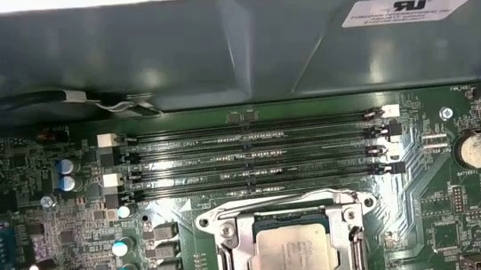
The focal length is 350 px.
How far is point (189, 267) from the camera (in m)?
0.197
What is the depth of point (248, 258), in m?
0.193
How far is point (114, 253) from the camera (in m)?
0.186
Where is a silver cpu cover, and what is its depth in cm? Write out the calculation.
Location: (277, 242)
Edges: (219, 269), (364, 250)
Size in the image = sqrt((364 - 219)**2 + (269 - 250)**2) = 146 px
Physical size ~ 8.2 cm
Depth = focal length * physical size / size in the image = 350 * 8.2 / 146 = 19.7 cm
